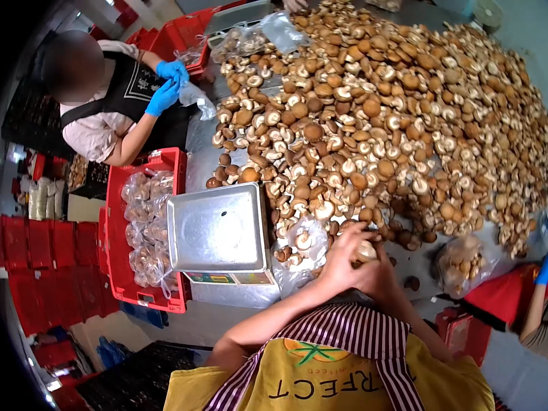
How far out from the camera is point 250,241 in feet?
1.886

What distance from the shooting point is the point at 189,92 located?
607 millimetres

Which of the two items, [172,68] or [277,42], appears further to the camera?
[277,42]

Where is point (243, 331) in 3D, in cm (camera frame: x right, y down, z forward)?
(-6.6, 24.3, 35.6)

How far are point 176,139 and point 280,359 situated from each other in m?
0.866

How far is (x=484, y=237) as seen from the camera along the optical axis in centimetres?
43.9

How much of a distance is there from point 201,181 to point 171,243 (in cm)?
25.5

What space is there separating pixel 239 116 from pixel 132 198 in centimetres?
60.3

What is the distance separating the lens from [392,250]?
55.3 centimetres

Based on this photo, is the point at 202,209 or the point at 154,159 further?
the point at 154,159

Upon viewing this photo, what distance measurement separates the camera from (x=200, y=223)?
62.6cm

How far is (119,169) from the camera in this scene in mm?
754

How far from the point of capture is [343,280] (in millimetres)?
380

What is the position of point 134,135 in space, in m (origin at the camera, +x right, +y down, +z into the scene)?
(-0.510, -0.243, 0.603)

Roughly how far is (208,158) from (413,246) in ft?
2.513

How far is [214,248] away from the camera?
1.971ft

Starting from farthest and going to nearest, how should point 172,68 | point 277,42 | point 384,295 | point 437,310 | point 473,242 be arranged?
1. point 437,310
2. point 277,42
3. point 172,68
4. point 473,242
5. point 384,295

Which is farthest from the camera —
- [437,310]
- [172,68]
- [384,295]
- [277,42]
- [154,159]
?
[437,310]

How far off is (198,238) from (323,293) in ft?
1.350

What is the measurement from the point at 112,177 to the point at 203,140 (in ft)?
1.564

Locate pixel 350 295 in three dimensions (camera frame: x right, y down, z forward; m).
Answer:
(0.227, 0.280, 0.577)

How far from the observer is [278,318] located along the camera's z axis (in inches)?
14.32
